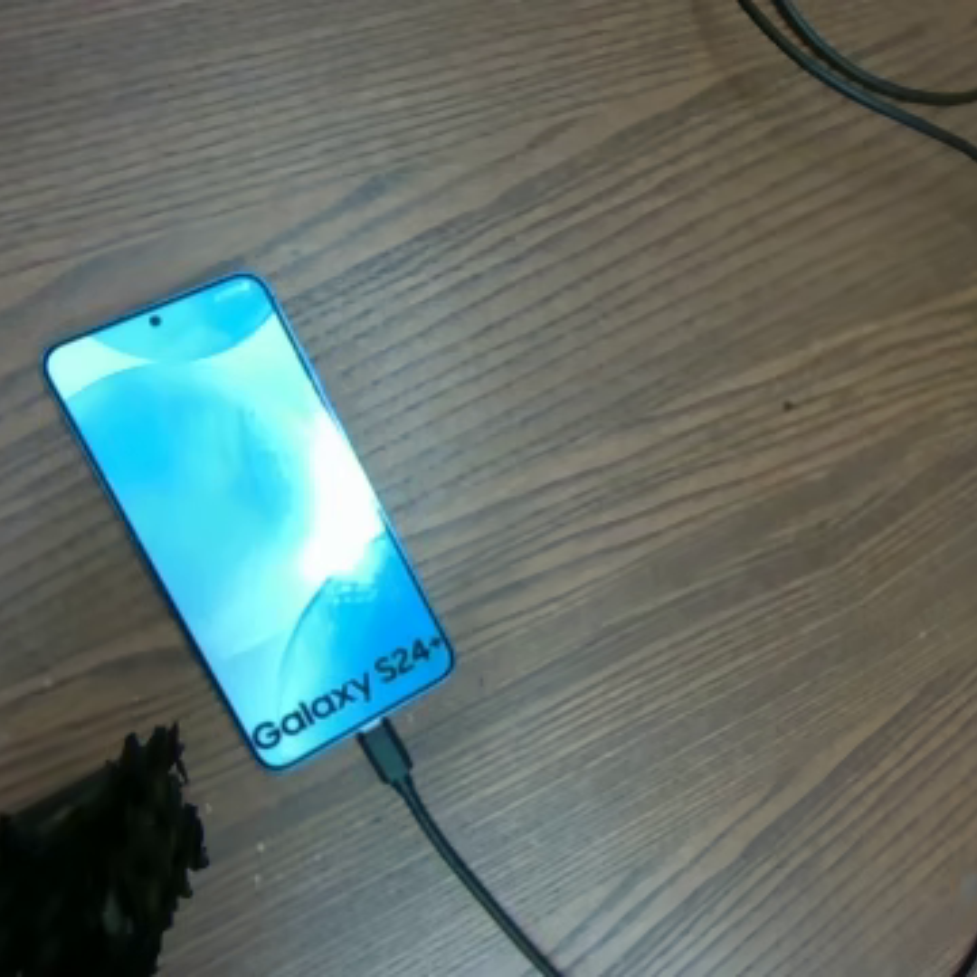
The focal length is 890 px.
### Can the hand, opened 20 centimetres, get around the phone?
Yes.

### What is the maximum extent of the phone? A rough figure will do.
Roughly 16 centimetres.

